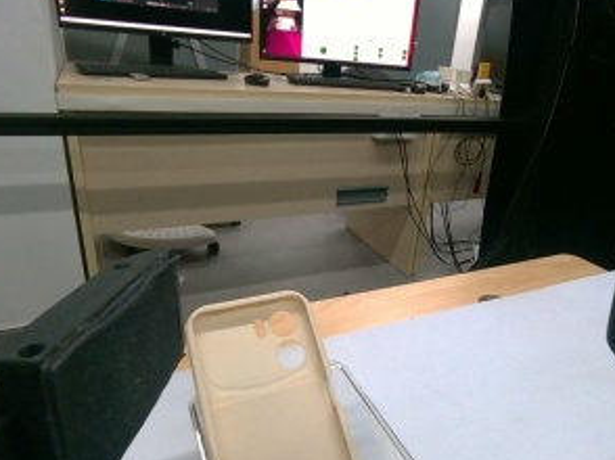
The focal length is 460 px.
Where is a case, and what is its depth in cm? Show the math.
Position in the image: (270, 404)
Edges: (194, 418), (334, 383)
Apparent span = √((334 - 194)² + (418 - 383)²) = 144 px
True span ≈ 8.4 cm
Depth = focal length × true span / apparent span = 460 × 8.4 / 144 = 26.8 cm
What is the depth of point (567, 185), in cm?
155.5
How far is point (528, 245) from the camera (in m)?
1.631
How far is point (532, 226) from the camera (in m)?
1.599
